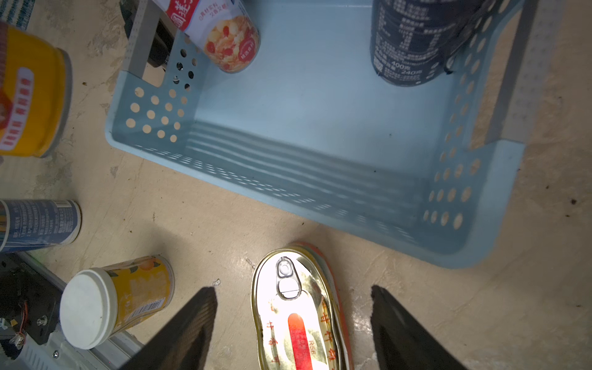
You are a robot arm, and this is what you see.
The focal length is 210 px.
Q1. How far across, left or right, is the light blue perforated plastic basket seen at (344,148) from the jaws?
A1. right: 5.0cm

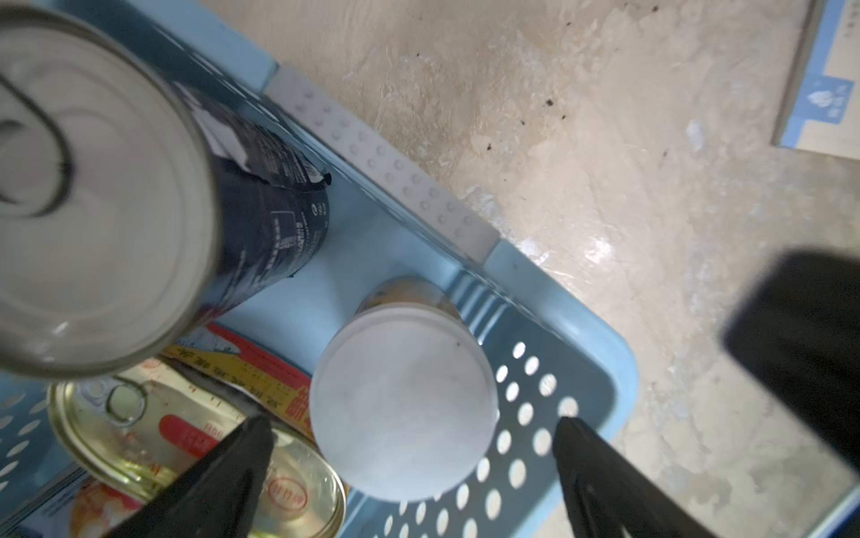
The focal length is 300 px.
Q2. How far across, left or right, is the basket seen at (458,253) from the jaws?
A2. right: 1.2cm

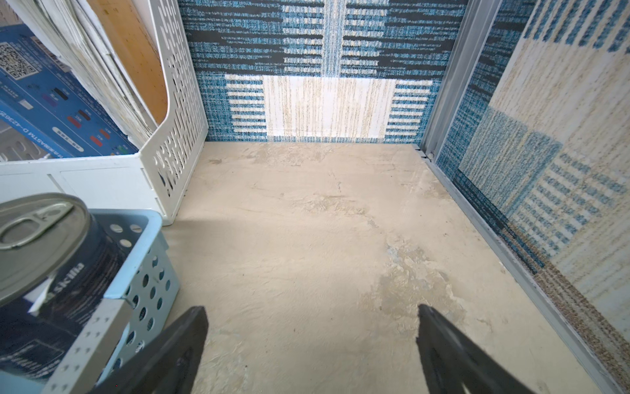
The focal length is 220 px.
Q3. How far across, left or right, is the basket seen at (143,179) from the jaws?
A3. left: 17.7cm

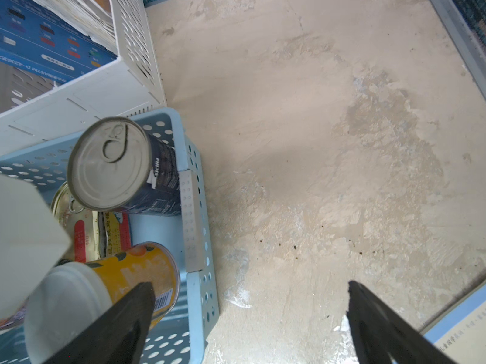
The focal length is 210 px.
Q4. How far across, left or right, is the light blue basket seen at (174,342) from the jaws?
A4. left: 7.2cm

